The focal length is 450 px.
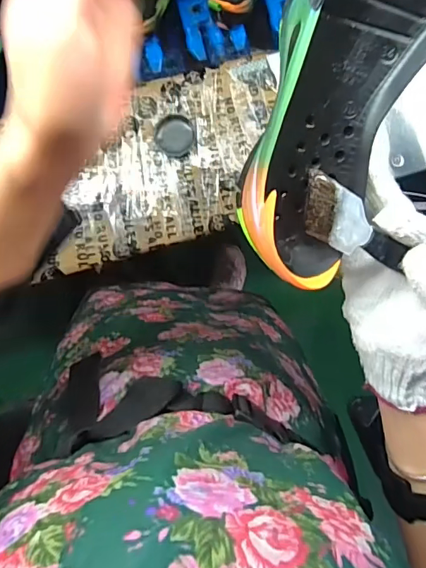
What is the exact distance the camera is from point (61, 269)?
0.658 meters

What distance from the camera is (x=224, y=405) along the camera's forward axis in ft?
1.375

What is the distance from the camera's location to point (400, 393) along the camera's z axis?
35.2 centimetres

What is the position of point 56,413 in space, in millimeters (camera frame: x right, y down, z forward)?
(-148, 107, 495)

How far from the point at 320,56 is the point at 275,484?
0.250 m

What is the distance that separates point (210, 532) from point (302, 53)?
0.780 feet

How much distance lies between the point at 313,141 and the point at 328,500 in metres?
0.204

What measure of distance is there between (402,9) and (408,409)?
27.5 cm

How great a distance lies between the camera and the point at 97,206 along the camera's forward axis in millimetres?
649

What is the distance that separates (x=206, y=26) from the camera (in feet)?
2.057

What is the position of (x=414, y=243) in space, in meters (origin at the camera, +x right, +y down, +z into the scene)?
(0.126, -0.030, 0.278)

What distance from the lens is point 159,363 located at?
0.475 metres

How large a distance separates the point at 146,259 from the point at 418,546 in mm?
1087

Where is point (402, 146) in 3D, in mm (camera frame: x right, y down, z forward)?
(492, -366, 1079)

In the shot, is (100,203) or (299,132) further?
(100,203)

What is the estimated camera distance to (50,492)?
0.298 metres

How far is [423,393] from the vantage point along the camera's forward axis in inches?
13.61

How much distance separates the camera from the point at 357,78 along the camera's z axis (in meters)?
0.246

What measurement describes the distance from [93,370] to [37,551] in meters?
0.237
